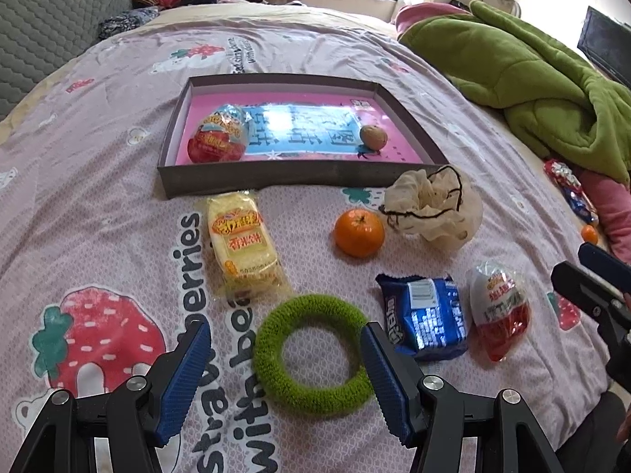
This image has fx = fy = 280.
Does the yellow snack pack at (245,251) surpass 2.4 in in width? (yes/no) No
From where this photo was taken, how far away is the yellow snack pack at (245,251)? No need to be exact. The yellow snack pack at (245,251) has a depth from the camera of 7 in.
